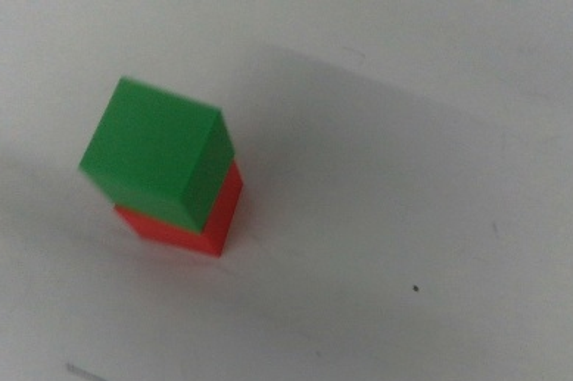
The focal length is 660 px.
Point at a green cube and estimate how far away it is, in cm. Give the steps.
Position in the image: (161, 152)
Endpoints: (95, 130), (224, 177)
Size in pixels = sqrt((224 - 95)^2 + (177 - 130)^2) = 137 px
Actual size: about 6.8 cm
Distance = focal length * actual size / size in pixels = 660 * 6.8 / 137 = 32.8 cm
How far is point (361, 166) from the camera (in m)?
0.406
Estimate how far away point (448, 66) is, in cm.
42.4
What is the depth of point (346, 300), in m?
0.382
